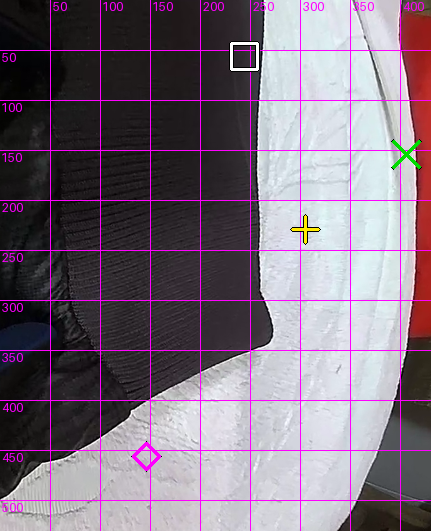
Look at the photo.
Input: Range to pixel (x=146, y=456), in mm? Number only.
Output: 159
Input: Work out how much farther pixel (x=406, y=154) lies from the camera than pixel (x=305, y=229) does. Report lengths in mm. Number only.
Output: 90
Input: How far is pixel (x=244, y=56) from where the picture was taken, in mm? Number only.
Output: 144
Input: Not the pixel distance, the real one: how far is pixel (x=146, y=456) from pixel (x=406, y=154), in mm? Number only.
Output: 303
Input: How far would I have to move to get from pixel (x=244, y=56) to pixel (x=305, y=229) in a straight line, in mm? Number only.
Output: 103
